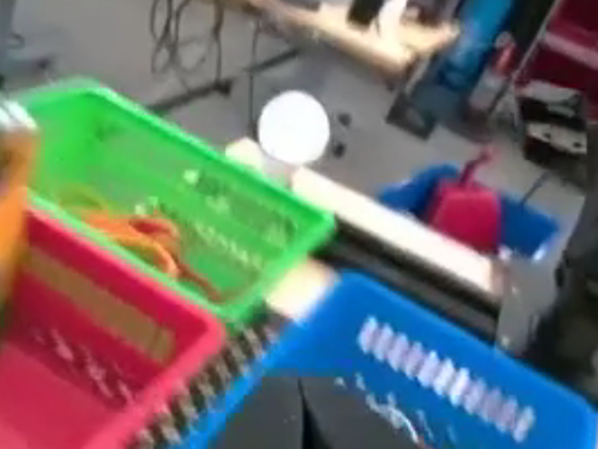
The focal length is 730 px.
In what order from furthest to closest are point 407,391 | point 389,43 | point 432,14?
point 432,14
point 389,43
point 407,391

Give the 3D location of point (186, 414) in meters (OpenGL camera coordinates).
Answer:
(-0.045, -0.074, -0.280)

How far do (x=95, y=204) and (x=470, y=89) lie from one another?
3.525 metres

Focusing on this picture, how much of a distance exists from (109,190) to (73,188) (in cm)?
2.0

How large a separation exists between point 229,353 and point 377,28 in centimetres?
175.5

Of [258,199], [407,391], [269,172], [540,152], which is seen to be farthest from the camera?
[269,172]

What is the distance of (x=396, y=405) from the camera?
30.7 cm

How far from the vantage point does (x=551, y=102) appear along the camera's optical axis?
1.505 ft

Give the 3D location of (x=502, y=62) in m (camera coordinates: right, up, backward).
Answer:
(1.022, 0.821, -3.916)

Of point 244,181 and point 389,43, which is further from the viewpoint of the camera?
point 389,43

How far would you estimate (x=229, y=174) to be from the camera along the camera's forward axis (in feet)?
1.179

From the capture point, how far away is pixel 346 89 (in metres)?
3.534

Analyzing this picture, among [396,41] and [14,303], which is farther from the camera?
[396,41]

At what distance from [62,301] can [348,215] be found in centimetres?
53.3

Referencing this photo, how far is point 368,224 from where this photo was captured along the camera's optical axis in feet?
2.559

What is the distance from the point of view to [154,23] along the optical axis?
11.751 ft

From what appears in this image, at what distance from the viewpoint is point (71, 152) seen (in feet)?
1.237

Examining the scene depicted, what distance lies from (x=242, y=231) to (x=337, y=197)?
1.532ft

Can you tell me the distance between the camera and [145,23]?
139.57 inches

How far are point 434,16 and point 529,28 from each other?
5.740 ft

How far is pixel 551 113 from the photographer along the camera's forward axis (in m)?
0.460

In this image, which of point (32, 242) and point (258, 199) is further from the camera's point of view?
point (258, 199)

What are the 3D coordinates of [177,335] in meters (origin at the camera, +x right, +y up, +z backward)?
(-0.043, -0.039, -0.252)
